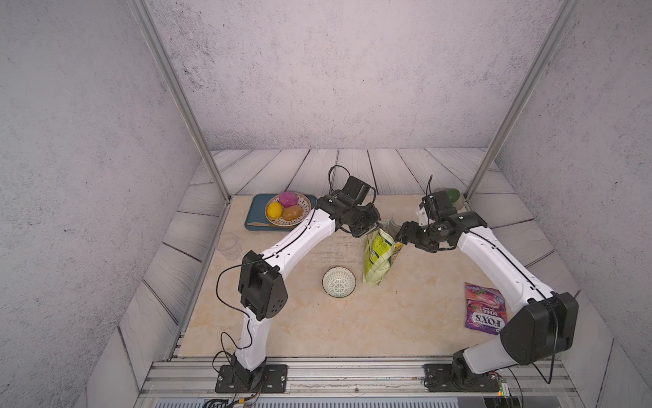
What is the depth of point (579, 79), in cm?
70.4
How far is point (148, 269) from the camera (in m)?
0.752
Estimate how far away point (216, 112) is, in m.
0.955
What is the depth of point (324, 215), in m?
0.594
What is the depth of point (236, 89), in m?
0.896
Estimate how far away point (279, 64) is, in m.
0.839
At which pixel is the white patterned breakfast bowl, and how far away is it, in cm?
(338, 282), 94.0 cm
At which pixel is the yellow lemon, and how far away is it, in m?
(274, 209), 1.112 m
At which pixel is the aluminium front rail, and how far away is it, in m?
(308, 378), 0.758 m
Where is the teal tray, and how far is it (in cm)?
(256, 213), 116.0 cm
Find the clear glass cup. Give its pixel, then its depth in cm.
(227, 241), 103.1 cm
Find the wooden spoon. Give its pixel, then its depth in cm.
(251, 223), 112.9 cm
